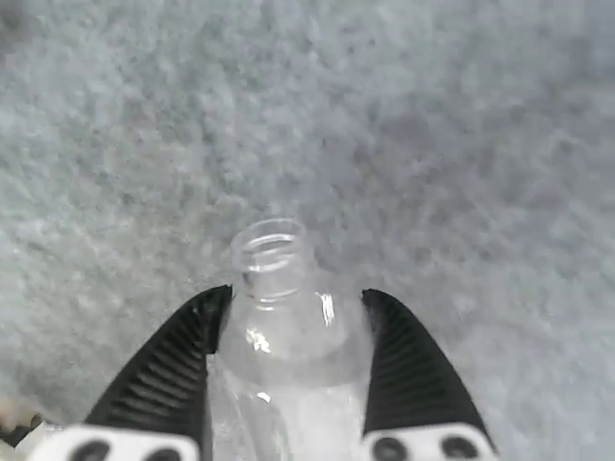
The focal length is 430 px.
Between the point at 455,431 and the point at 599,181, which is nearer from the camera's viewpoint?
the point at 455,431

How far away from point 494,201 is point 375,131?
0.152ft

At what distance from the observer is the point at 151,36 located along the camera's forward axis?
0.417 feet

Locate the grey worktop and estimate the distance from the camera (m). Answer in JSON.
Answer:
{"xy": [480, 145], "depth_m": 0.134}

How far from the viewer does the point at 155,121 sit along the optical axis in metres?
0.139

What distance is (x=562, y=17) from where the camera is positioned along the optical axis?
11.6 centimetres

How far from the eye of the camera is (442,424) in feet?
0.268

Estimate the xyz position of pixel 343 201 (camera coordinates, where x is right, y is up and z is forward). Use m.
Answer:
(0.009, 0.010, 0.146)

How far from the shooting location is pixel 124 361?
0.189 meters

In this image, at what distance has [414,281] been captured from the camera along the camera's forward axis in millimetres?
160

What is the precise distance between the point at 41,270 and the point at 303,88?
0.126m

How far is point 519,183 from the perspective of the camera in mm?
139

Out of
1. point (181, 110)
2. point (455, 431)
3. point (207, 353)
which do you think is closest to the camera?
point (455, 431)

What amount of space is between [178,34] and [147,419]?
0.337 ft

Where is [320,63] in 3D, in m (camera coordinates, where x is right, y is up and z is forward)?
(0.001, 0.049, 0.127)

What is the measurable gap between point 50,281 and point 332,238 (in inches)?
4.49

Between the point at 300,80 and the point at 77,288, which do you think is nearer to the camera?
the point at 300,80

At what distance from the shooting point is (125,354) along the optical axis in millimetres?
188
